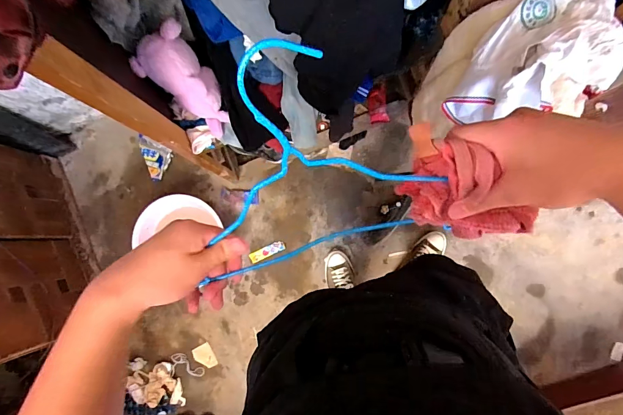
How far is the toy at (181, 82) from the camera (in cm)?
88.1
